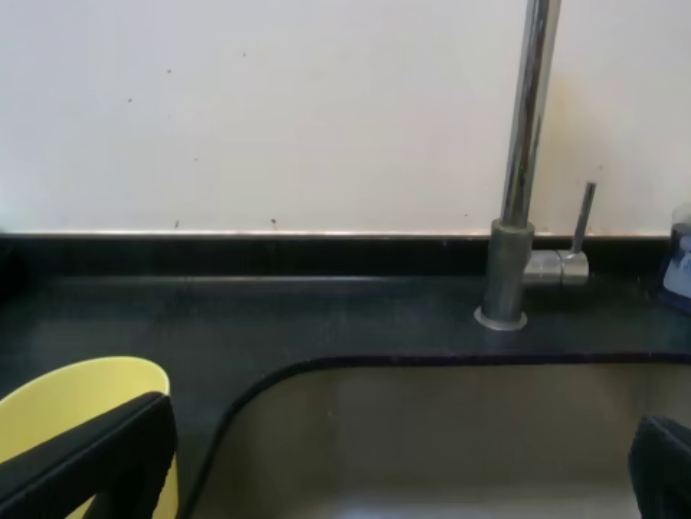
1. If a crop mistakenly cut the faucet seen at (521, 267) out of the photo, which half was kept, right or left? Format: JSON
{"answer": "left"}
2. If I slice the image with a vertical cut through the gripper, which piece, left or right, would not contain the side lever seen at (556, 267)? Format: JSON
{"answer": "left"}
